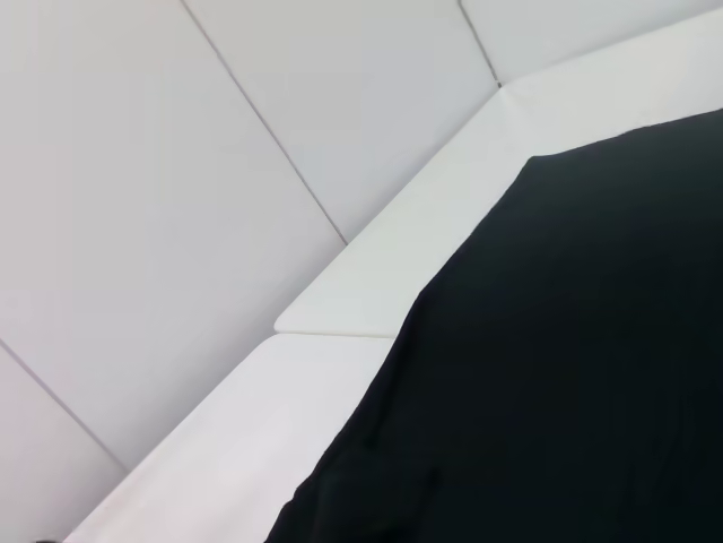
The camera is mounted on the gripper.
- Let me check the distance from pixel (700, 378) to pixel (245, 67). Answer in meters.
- Approx. 0.656 meters.
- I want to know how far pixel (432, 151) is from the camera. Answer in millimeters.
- Approx. 1038 millimeters.
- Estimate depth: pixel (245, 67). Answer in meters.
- Approx. 0.855 meters.
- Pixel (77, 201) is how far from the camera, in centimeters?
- Approx. 74.6 centimeters.
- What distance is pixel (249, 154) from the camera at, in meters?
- Approx. 0.861 meters.
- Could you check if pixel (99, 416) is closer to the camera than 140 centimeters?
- Yes.
